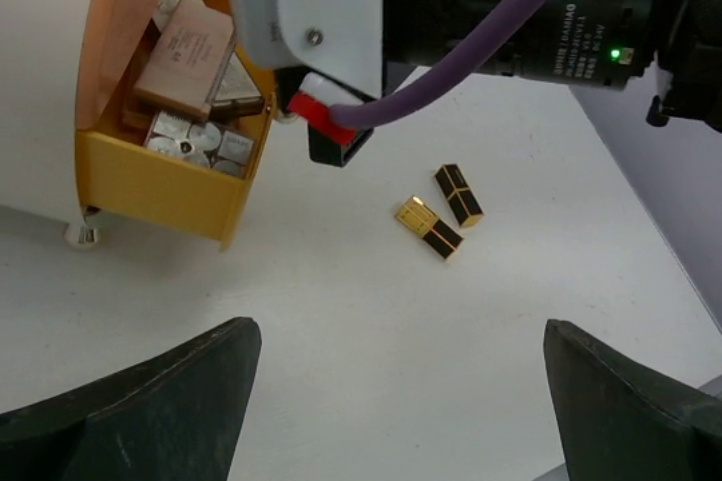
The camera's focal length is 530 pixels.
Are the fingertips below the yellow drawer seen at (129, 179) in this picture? Yes.
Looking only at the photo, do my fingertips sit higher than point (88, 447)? Yes.
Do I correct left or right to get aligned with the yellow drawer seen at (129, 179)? Left, that's it.
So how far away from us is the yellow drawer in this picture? About 293mm from the camera.
